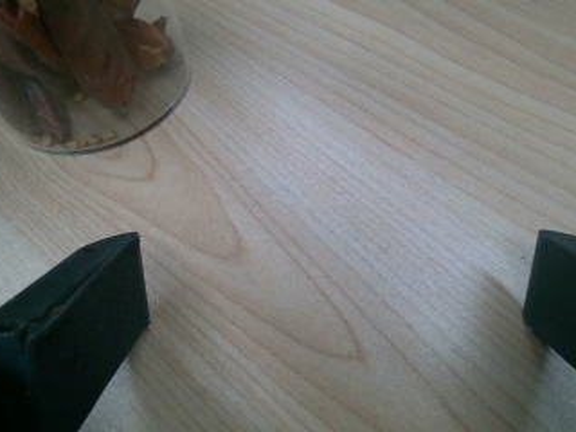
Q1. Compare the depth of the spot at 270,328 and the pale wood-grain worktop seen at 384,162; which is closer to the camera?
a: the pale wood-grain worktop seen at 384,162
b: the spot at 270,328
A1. b

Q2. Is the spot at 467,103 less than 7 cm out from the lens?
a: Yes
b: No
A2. b

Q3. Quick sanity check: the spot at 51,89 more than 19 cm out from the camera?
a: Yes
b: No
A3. b

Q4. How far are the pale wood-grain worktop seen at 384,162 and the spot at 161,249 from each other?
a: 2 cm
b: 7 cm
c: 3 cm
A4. b

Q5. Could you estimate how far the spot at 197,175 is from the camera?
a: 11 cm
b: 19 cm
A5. a

